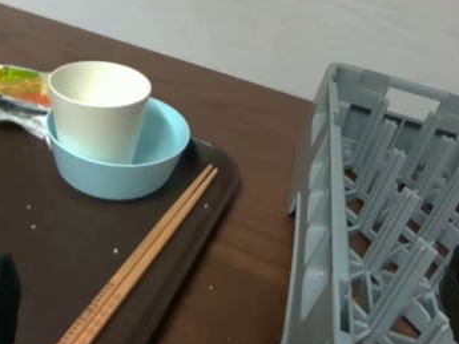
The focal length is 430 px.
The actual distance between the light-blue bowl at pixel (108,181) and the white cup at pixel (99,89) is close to 7.5 cm.
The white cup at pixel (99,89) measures 6.7 cm across.
